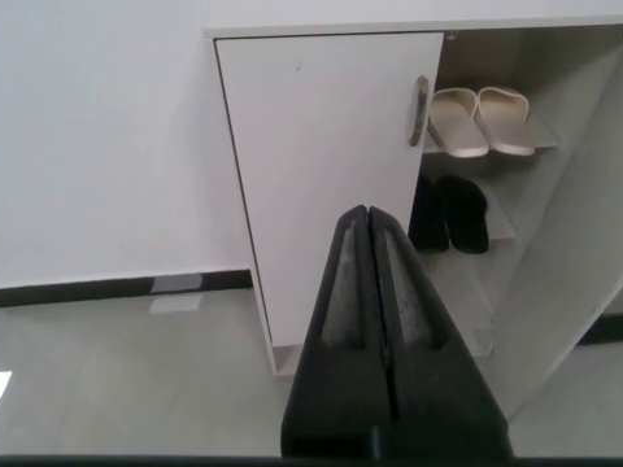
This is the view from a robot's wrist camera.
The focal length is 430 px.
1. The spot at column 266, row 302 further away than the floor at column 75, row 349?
nope
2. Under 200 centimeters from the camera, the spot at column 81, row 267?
yep
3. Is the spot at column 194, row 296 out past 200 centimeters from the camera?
nope
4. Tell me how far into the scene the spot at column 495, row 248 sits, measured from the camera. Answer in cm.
About 87.2 centimeters from the camera.
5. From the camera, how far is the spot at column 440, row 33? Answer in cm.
Around 43.9 centimeters.
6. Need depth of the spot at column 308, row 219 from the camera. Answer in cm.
Roughly 61.0 centimeters from the viewpoint.
